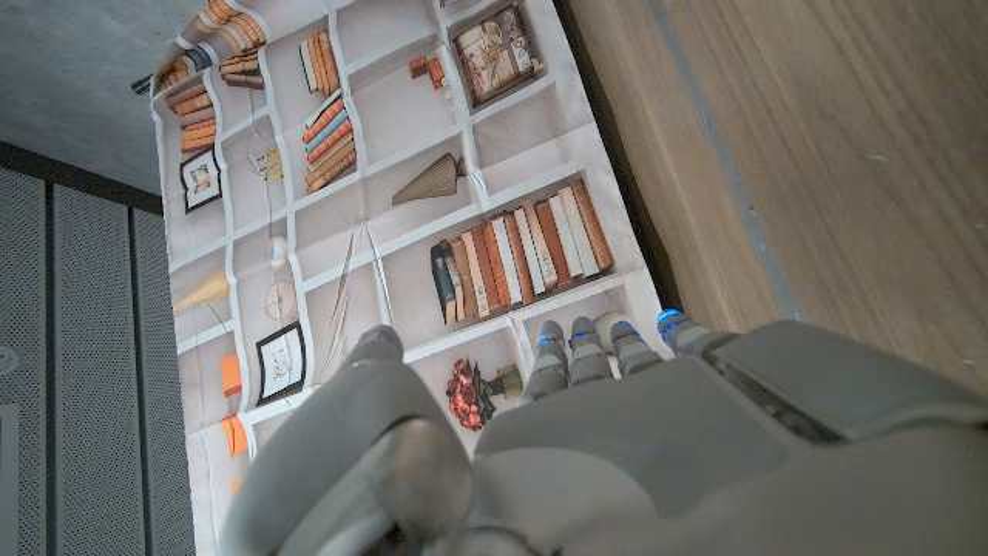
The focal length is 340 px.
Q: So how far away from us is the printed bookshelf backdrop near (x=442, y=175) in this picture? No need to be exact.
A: Approx. 56 centimeters.
